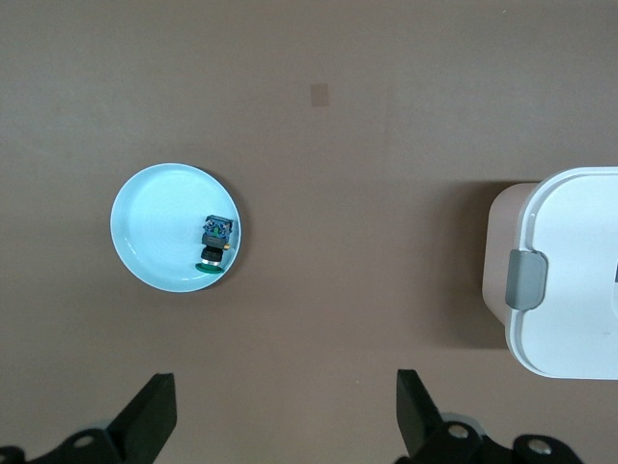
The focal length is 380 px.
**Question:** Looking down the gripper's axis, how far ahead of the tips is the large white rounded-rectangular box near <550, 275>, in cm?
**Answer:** 23 centimetres

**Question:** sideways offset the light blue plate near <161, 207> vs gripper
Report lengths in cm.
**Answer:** 21 centimetres to the left

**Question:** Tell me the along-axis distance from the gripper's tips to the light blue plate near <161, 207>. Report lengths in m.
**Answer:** 0.38 metres

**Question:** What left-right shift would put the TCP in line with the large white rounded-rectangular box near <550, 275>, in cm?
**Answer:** 26 centimetres to the right

